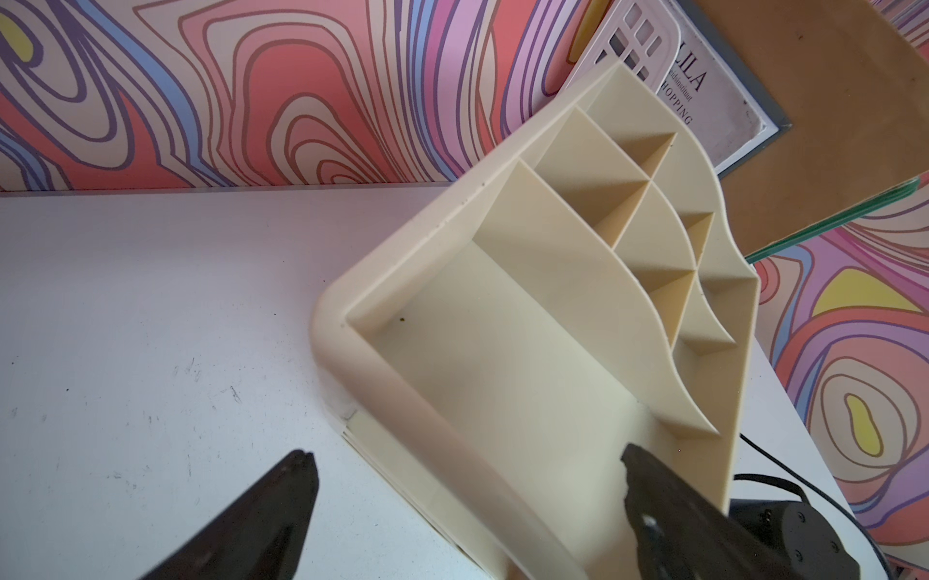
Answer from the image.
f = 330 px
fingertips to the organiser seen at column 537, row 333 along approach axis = 67mm
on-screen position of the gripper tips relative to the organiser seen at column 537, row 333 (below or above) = below
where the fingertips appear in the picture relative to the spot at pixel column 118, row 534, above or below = above
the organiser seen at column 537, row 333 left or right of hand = right
